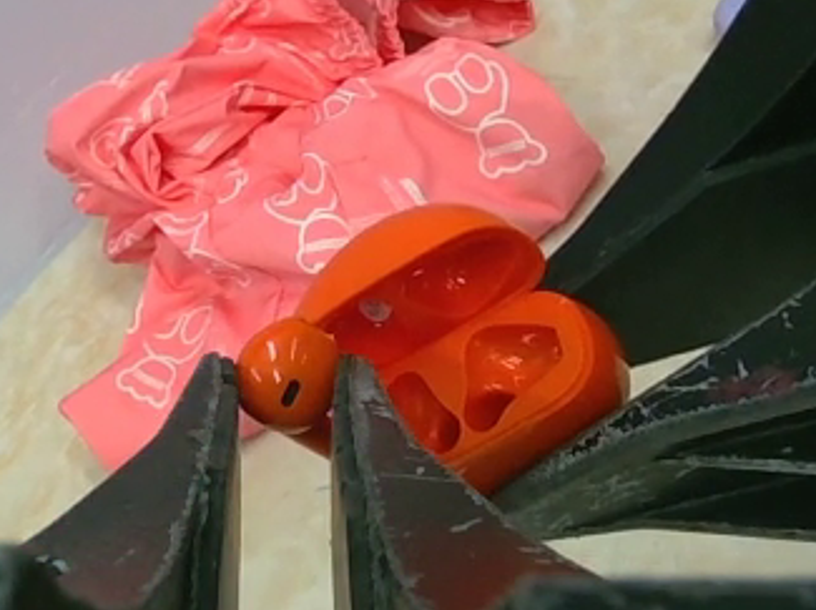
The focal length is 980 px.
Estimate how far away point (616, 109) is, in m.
0.50
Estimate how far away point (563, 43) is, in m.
0.56
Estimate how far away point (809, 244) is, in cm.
15.8
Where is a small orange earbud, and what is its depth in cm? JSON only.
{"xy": [287, 367], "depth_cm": 13.7}
